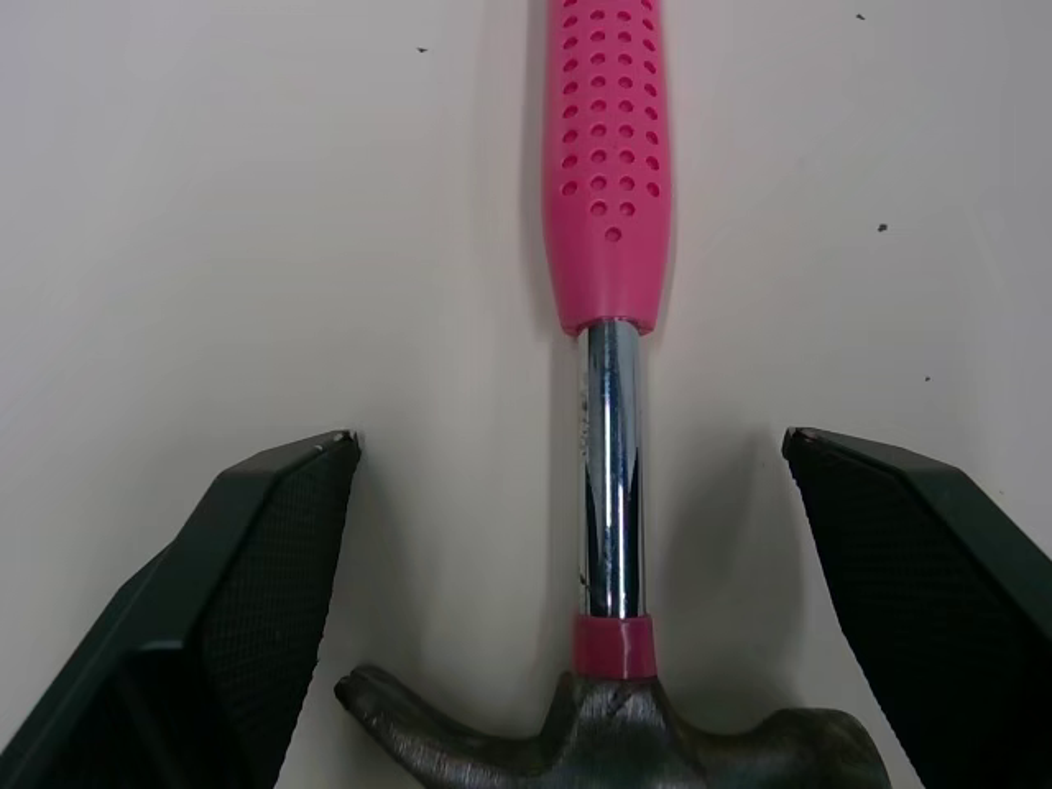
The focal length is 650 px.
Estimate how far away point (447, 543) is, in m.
0.100
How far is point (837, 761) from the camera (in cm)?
8.0
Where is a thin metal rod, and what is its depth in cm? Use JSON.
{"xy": [612, 419], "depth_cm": 9.3}
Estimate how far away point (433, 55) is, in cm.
12.3
